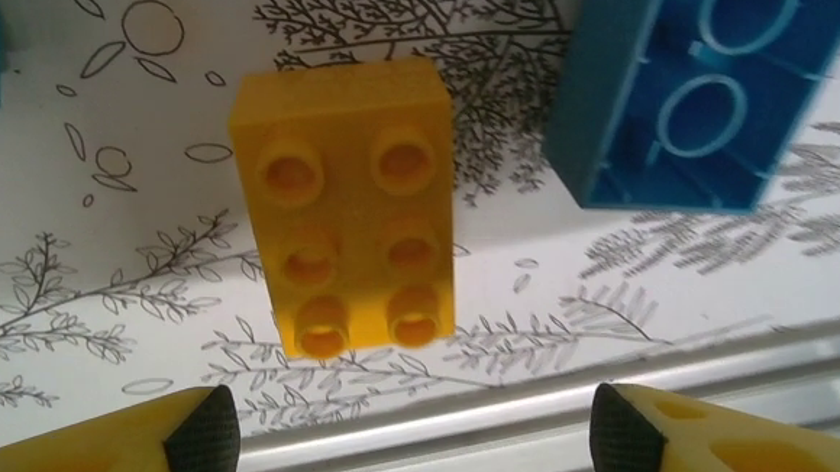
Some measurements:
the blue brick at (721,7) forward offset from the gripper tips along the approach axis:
1.4 centimeters
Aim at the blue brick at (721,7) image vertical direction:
Up
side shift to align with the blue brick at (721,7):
Right by 4.3 centimeters
